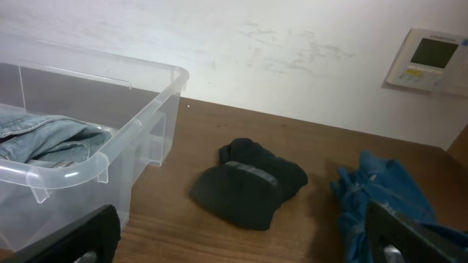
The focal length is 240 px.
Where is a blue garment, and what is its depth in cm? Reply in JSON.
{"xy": [51, 141], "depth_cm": 33.4}
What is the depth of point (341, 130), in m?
0.639
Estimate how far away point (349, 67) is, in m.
0.575
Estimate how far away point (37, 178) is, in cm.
14.8
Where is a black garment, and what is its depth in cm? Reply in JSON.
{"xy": [235, 193], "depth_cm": 29.7}
